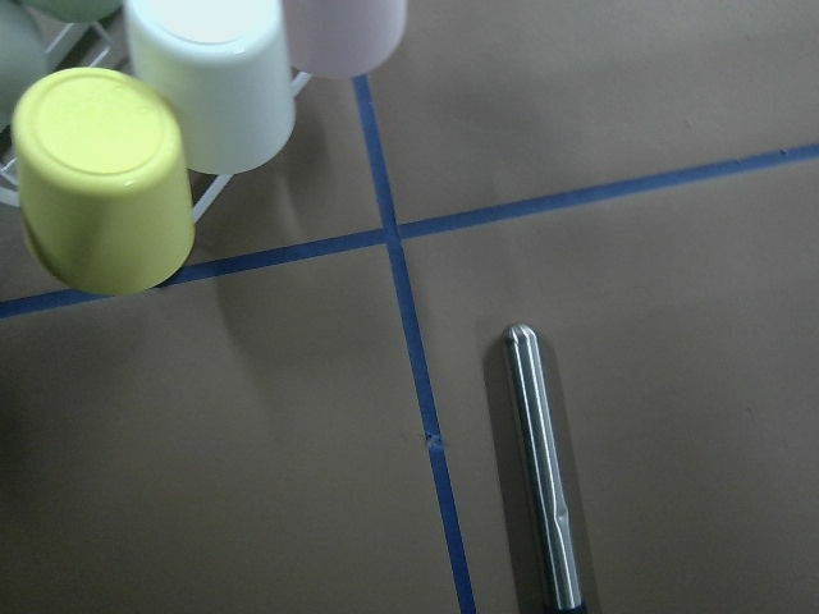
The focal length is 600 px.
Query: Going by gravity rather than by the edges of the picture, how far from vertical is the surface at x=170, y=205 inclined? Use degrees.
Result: 1
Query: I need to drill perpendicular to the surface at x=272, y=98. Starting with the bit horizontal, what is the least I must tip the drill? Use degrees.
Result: 5
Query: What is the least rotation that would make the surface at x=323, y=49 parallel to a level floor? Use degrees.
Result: 83
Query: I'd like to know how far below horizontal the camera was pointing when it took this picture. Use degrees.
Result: 87
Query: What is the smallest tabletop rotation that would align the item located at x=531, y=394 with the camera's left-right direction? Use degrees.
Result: 80
